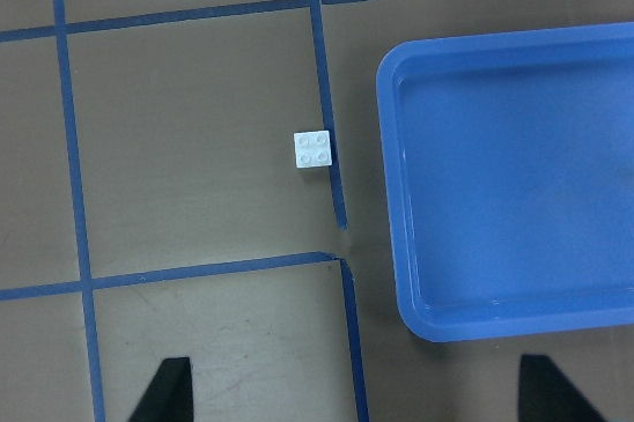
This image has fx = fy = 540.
- The distance from the gripper fingertips to the tray @ (x=533, y=143) is what?
A. 157 mm
B. 401 mm
C. 98 mm
D. 251 mm
- B
